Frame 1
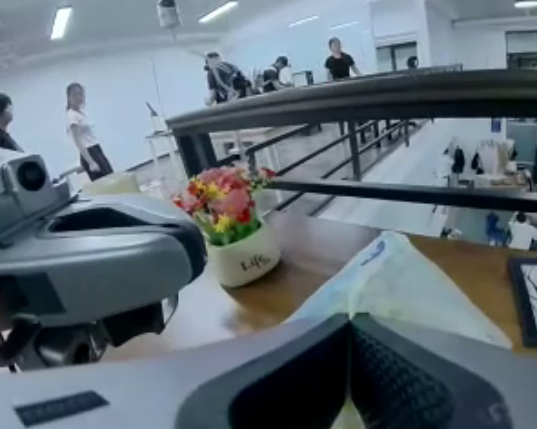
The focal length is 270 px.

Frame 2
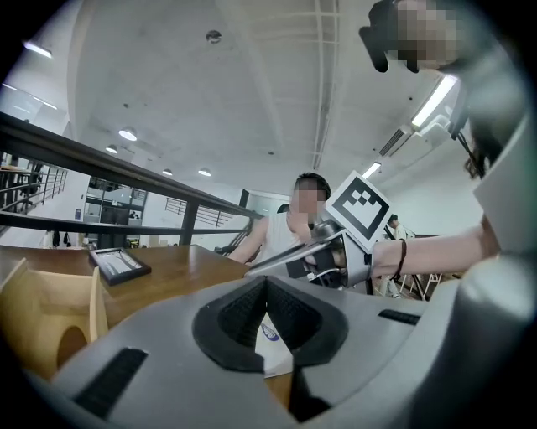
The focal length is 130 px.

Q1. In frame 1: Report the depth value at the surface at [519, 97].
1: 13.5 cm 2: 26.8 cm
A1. 2: 26.8 cm

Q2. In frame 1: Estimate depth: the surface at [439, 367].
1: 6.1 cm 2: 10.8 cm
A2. 1: 6.1 cm

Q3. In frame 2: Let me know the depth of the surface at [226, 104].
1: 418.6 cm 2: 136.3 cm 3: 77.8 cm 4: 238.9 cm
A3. 4: 238.9 cm

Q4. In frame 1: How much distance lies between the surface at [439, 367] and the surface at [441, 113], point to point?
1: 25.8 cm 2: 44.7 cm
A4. 2: 44.7 cm

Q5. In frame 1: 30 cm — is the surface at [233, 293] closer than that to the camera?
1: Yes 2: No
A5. 2: No

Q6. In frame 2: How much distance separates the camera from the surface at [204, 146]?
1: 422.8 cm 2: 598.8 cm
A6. 1: 422.8 cm

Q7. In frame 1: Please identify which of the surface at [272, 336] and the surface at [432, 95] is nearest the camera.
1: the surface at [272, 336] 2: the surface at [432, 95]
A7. 1: the surface at [272, 336]

